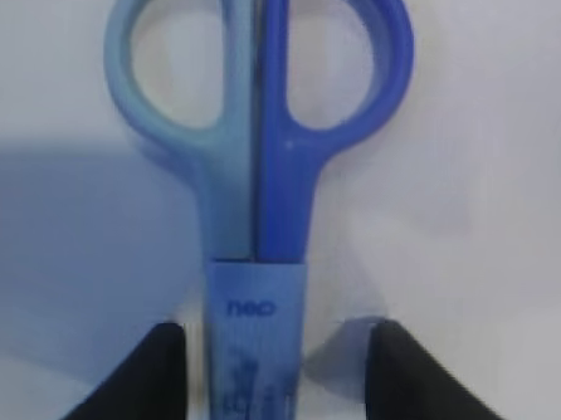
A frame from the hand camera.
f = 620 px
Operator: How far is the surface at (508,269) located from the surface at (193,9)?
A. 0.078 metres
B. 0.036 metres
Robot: A
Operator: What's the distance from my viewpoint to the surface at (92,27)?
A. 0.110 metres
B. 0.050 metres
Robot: A
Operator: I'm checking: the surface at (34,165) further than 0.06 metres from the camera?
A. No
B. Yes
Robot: B
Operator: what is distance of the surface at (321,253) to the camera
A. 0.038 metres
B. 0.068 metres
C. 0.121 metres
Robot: C
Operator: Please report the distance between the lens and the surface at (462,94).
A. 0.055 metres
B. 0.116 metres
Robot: B
